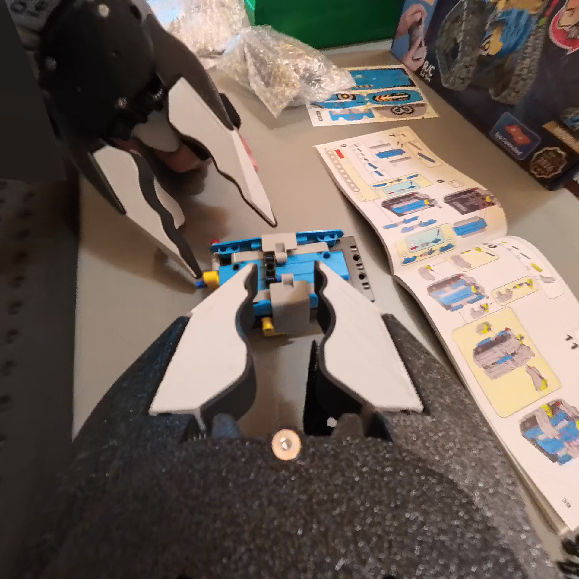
- i need the depth for the point at 108,249
Give it in cm.
- 21.8 centimeters.
- which is nearer, the point at 250,457 or the point at 537,98
- The point at 250,457.
- Let me check the distance from the point at 361,576 to the point at 537,98. Give it in cm.
- 39.7 centimeters.
- Give me the range from the camera to the point at 520,96. Give it in cm.
- 25.8 centimeters.
- Of the point at 361,576 and the point at 561,79, which sits deeper in the scene?
- The point at 561,79.
- What's the range from the camera to the point at 452,390 in cm?
- 6.6 centimeters.
